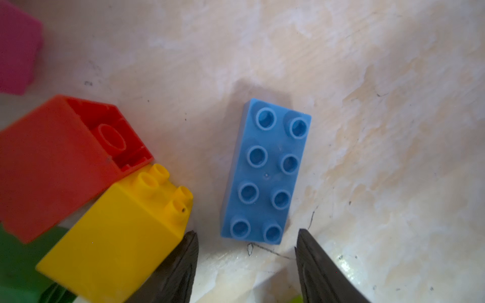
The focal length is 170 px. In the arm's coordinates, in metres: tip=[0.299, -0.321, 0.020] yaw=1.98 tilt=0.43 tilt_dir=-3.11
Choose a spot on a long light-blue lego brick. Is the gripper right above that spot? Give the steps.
Long light-blue lego brick: pixel (273, 127)
Where the gripper would land: (242, 232)
Gap right in the picture ≈ 0.012 m
Gap up in the picture ≈ 0.059 m
Picture right, in the arm's axes = (cos(yaw), sin(yaw)) = (cos(1.98), sin(1.98)) = (-0.398, 0.917)
Picture up, in the arm's axes = (-sin(yaw), cos(yaw)) = (-0.917, -0.398)
Move = gap right · picture right + gap up · picture up = 0.012 · (-0.398, 0.917) + 0.059 · (-0.917, -0.398) = (-0.059, -0.012) m
Target = tip + move = (0.299, -0.321) + (-0.059, -0.012) = (0.240, -0.333) m
Distance to move = √((-0.059)² + (-0.012)²) = 0.060 m
Lined up (within 0.02 m)? 0.060 ≥ 0.02, so no
